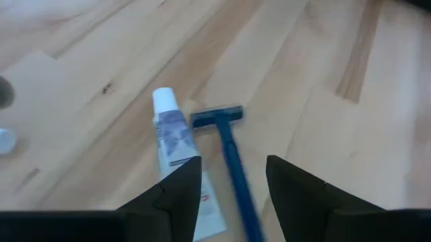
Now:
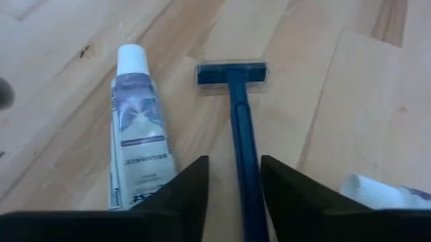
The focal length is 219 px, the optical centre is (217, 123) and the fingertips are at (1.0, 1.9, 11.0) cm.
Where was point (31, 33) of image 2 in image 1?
[64, 70]
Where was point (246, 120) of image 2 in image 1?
[235, 156]
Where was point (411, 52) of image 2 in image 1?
[365, 109]
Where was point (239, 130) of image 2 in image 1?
[231, 162]
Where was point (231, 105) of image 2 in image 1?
[222, 142]
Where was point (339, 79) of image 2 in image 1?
[307, 128]
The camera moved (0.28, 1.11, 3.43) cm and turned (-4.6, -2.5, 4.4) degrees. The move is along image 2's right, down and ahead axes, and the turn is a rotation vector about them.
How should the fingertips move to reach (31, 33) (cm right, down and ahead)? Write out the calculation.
Same point in image 1: (64, 70)
Lens distortion: small
Corrected for the turn = (64, 70) rotated by (4.6, 2.5, -4.4) degrees = (71, 64)
Shift in x = 71 - 31 = 40 px
Pixels from centre = 71 - 217 = -146 px
Depth = (focal length × move right - pixels from centre × move ahead) / shift = (219 × 0.28 - (-146) × 3.43) / 40 = (61.32 - (-500.78)) / 40 = 562.1 / 40 = 14.1 cm
Right of the camera = (x - centre x) × depth / focal length = (31 - 217) × 14.1 / 219 = -12.0 cm
Down from the camera = (y - centre y) × depth / focal length = (33 - 123) × 14.1 / 219 = -5.8 cm
Offset = (right, down, depth) - fingertips = (-12.0, -5.8, 14.1) - (1.0, 1.9, 11.0) = (-13.0, -7.7, 3.1) cm
Between the fingers? no
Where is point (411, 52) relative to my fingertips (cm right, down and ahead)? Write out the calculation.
Same point in image 1: (365, 109)
Lens distortion: small
Corrected for the turn = (365, 109) rotated by (4.6, 2.5, -4.4) degrees = (379, 78)
Shift in x = 379 - 411 = -32 px
Pixels from centre = 379 - 217 = 162 px
Depth = (focal length × move right - pixels from centre × move ahead) / shift = (219 × 0.28 - 162 × 3.43) / (-32) = (61.32 - 555.66) / (-32) = -494.34 / (-32) = 15.4 cm
Right of the camera ≈ 13.8 cm
Down from the camera ≈ -5.1 cm
Offset = (right, down, depth) - fingertips = (13.8, -5.1, 15.4) - (1.0, 1.9, 11.0) = (12.8, -7.0, 4.4) cm
Between the fingers? no
